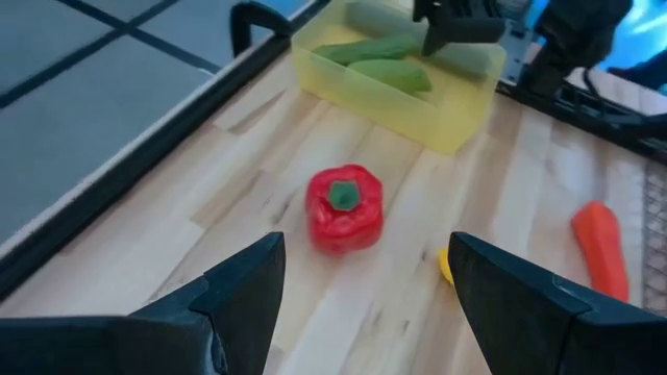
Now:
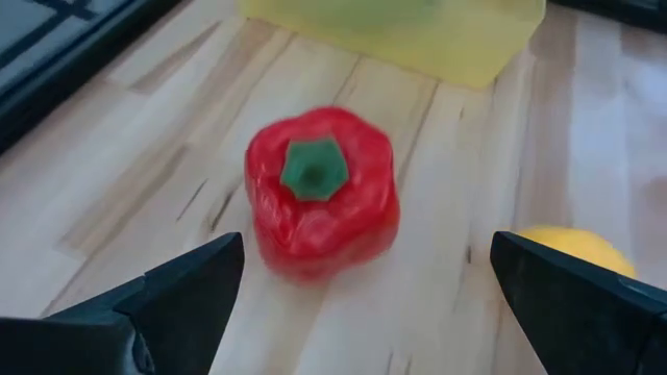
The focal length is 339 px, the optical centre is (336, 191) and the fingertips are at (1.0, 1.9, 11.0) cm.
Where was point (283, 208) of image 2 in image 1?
[327, 213]
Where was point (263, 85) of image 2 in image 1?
[310, 137]
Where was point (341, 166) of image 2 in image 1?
[357, 195]
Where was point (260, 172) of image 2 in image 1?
[316, 193]
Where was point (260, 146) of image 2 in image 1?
[317, 180]
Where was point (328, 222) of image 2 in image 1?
[348, 221]
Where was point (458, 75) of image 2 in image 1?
[434, 144]
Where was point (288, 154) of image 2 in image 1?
[331, 187]
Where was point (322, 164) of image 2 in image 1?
[348, 194]
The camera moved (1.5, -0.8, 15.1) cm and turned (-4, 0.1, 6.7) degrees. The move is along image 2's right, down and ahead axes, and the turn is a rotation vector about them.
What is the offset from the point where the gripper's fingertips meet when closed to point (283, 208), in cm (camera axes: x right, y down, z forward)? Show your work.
In image 1: (327, 213)
Lens distortion: small
With the camera's turn undone = (327, 213) rotated by (4, -0.1, -6.7) degrees = (328, 190)
Disparity in x = 328 - 283 = 45 px
Pixels from centre = 328 - 336 = -8 px
Depth = (focal length * move right - pixels from centre * move ahead) / disparity = (339 * 1.5 - (-8) * 15.1) / 45 = (508.5 - (-120.8)) / 45 = 629.3 / 45 = 14.0 cm
Right of the camera = (x - centre x) * depth / focal length = (283 - 336) * 14.0 / 339 = -2.2 cm
Down from the camera = (y - centre y) * depth / focal length = (208 - 191) * 14.0 / 339 = 0.7 cm
From the fingertips = (right, down, depth) - fingertips = (-2.2, 0.7, 14.0) - (1.0, 1.9, 11.0) = (-3.2, -1.2, 3.0) cm
Between the fingers? no
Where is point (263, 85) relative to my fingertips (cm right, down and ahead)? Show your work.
In image 1: (310, 137)
Lens distortion: small
With the camera's turn undone = (310, 137) rotated by (4, -0.1, -6.7) degrees = (301, 116)
Disparity in x = 301 - 263 = 38 px
Pixels from centre = 301 - 336 = -35 px
Depth = (focal length * move right - pixels from centre * move ahead) / disparity = (339 * 1.5 - (-35) * 15.1) / 38 = (508.5 - (-528.5)) / 38 = 1037 / 38 = 27.3 cm
Right of the camera = (x - centre x) * depth / focal length = (263 - 336) * 27.3 / 339 = -5.9 cm
Down from the camera = (y - centre y) * depth / focal length = (85 - 191) * 27.3 / 339 = -8.5 cm
From the fingertips = (right, down, depth) - fingertips = (-5.9, -8.5, 27.3) - (1.0, 1.9, 11.0) = (-6.9, -10.4, 16.3) cm
Between the fingers? no
